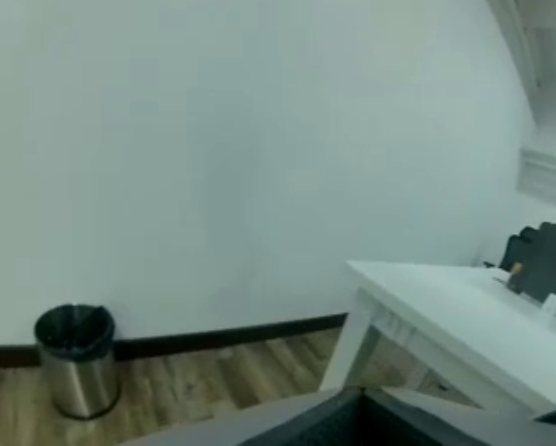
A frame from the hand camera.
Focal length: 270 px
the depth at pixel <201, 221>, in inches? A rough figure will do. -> Pixel <201, 221> sits about 40 in away.
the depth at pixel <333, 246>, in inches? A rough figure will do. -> Pixel <333, 246> sits about 54 in away.
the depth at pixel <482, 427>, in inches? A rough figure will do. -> Pixel <482, 427> sits about 2 in away.
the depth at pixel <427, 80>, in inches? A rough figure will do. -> Pixel <427, 80> sits about 51 in away.
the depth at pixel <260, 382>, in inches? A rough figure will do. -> Pixel <260, 382> sits about 41 in away.
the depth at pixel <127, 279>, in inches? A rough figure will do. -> Pixel <127, 279> sits about 37 in away.
